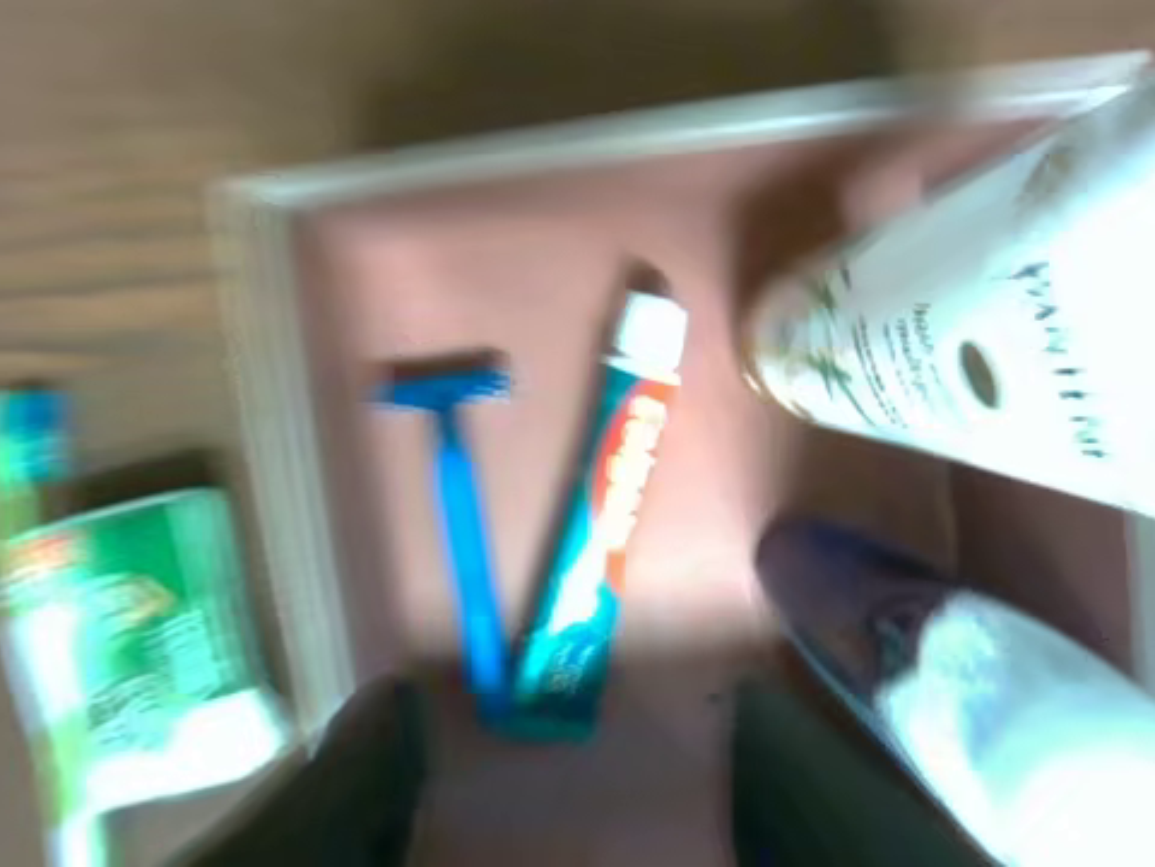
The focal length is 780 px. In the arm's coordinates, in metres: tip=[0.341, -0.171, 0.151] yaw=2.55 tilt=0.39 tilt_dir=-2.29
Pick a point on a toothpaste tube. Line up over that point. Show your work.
Toothpaste tube: pixel (561, 675)
Going straight down, the gripper lands at: (522, 505)
Offset right in the image ≈ 0.013 m
Offset up in the image ≈ -0.057 m
Image right, in the arm's axes = (cos(yaw), sin(yaw)) = (cos(2.55), sin(2.55)) = (-0.830, 0.558)
Image up, in the arm's axes = (-sin(yaw), cos(yaw)) = (-0.558, -0.830)
Move = offset right * image right + offset up * image up = 0.013 * (-0.830, 0.558) + (-0.057) * (-0.558, -0.830) = (0.021, 0.055) m
New position = tip + move = (0.341, -0.171) + (0.021, 0.055) = (0.362, -0.116) m
Distance to move = sqrt(0.021^2 + 0.055^2) = 0.059 m
Lined up before moving (within 0.02 m)? 0.059 >= 0.02, so no
